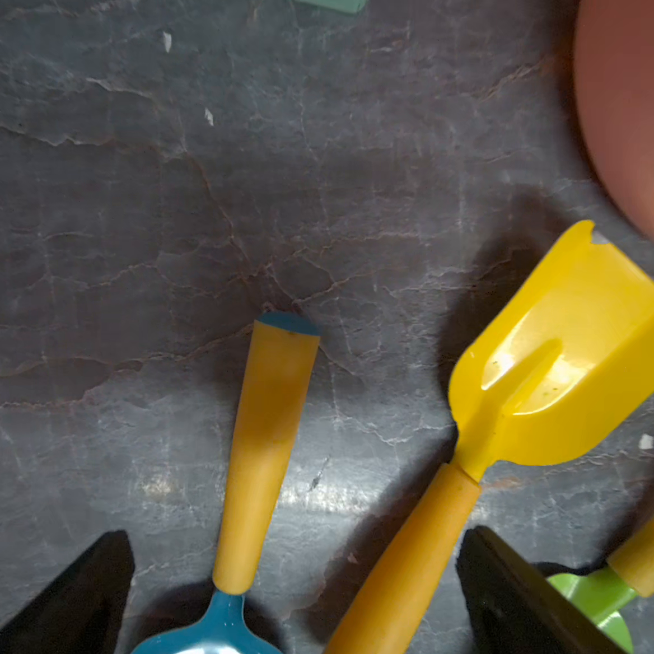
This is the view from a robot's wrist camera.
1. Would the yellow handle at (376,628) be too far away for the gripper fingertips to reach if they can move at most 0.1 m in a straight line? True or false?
false
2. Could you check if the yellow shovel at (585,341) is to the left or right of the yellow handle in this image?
right
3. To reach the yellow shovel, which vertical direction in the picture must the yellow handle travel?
up
